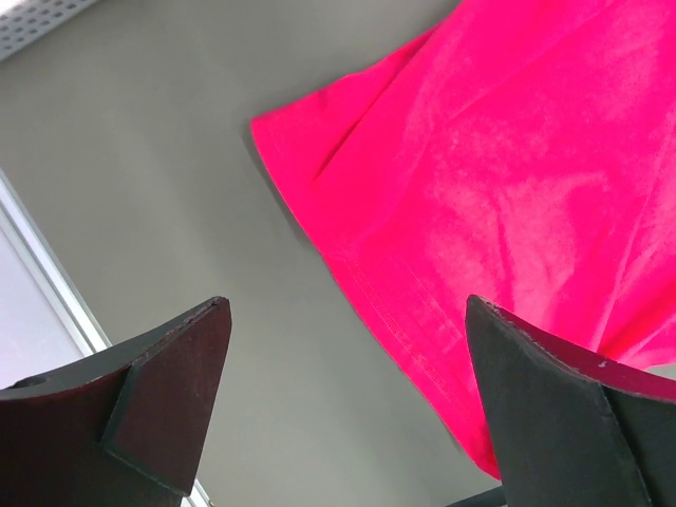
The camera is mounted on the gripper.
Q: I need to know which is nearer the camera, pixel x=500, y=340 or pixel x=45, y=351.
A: pixel x=500, y=340
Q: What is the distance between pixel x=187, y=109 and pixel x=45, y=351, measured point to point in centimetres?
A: 25.0
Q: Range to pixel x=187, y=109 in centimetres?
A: 29.2
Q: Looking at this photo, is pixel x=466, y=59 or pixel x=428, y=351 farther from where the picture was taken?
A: pixel x=428, y=351
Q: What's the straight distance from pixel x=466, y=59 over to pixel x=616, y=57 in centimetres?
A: 10.1
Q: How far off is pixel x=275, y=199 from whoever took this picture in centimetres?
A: 30.4
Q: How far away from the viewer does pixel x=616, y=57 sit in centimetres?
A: 27.2
